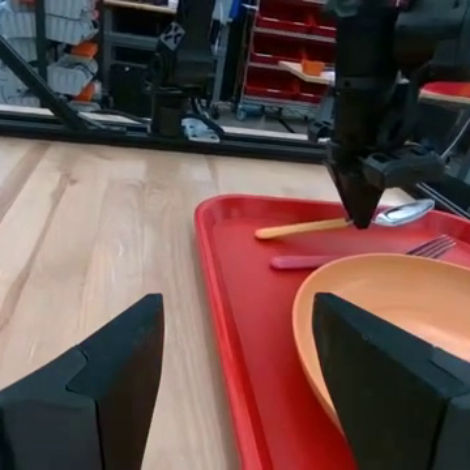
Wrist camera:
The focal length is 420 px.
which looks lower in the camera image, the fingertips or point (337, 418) point (337, 418)
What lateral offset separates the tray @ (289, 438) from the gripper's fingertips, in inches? right 1.7
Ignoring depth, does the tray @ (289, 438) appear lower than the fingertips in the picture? yes
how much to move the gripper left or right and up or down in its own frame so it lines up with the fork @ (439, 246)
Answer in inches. right 10.4 and down 4.8
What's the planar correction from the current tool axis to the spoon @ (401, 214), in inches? right 8.3 and down 3.2
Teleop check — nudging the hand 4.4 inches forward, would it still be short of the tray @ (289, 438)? no
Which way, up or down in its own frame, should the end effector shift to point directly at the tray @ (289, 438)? down
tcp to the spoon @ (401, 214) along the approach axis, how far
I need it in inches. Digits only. 13.3
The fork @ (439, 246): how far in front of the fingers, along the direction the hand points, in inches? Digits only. 13.5
